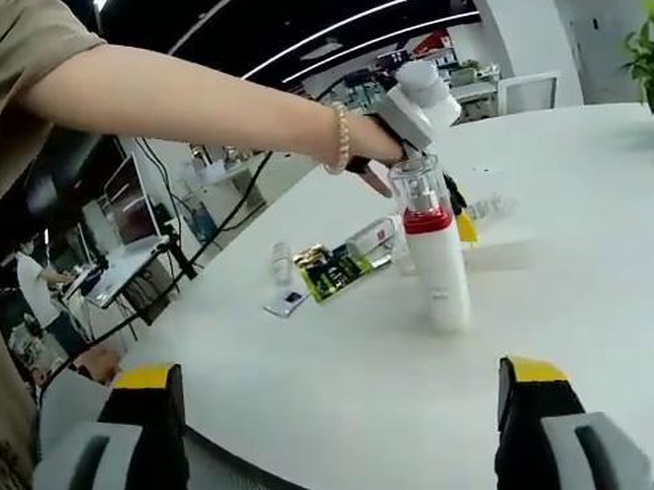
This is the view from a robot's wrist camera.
Is point <489, 32> more in the foreground than point <447, 51>? (yes/no) Answer: Yes.
Do you think point <273, 304> or point <190, 300> is closer to the camera? Tell me briefly. Answer: It's point <273, 304>.
How far do you reckon point <489, 32> is from point <273, 304> in millimeters? A rough figure will do. Tell me briefly. Answer: I'd say 2950 mm.
Report the depth value at point <326, 223>. Answer in millimeters. A rough figure will do. Tell me briefly. Answer: Maybe 621 mm.
